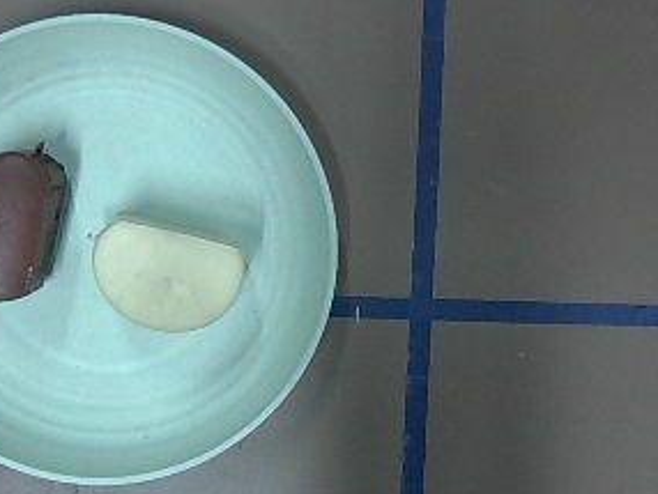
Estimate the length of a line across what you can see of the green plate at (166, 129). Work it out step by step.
Real size: about 20.0 cm
Edge pixels: (100, 14), (100, 483)
Apparent size = 483 - 14 = 469 px
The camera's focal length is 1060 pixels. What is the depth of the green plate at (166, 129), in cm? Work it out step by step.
Distance = focal length * real size / apparent size = 1060 * 20.0 / 469 = 45.2 cm
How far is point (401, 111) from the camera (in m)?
0.475
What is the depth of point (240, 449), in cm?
48.1
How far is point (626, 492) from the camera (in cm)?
48.8
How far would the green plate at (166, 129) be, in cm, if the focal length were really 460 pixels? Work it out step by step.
Distance = focal length * real size / apparent size = 460 * 20.0 / 469 = 19.6 cm
